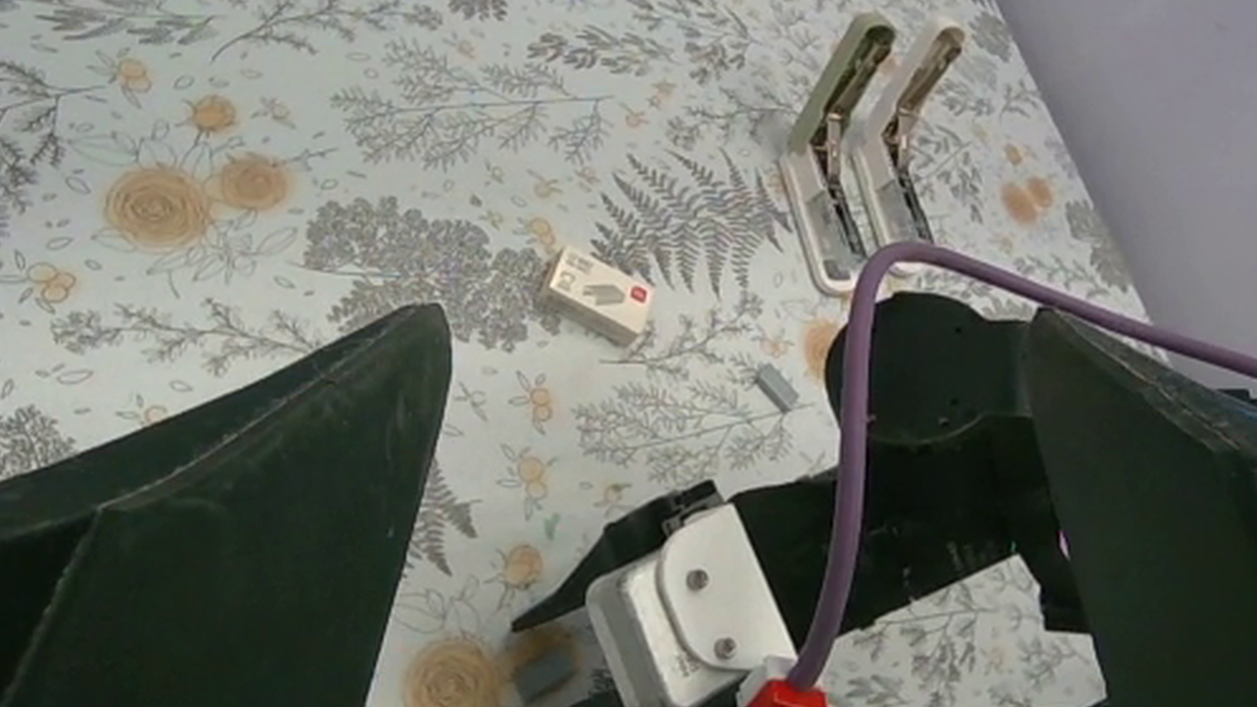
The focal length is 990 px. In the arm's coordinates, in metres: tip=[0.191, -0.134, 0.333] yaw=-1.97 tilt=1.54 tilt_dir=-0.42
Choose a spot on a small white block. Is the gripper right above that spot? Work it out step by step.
Small white block: at (601, 296)
Where the gripper would land: (242, 701)
Offset right in the picture ≈ 0.111 m
Offset up in the picture ≈ 0.203 m
Picture right, in the arm's axes = (cos(yaw), sin(yaw)) = (cos(-1.97), sin(-1.97)) = (-0.389, -0.921)
Picture up, in the arm's axes = (-sin(yaw), cos(yaw)) = (0.921, -0.389)
Move = offset right · picture right + offset up · picture up = 0.111 · (-0.389, -0.921) + 0.203 · (0.921, -0.389) = (0.144, -0.181) m
Goal = tip + move = (0.191, -0.134) + (0.144, -0.181) = (0.335, -0.315) m
Distance to move = √(0.144² + (-0.181)²) = 0.231 m
Lined up (within 0.02 m)? 0.231 ≥ 0.02, so no
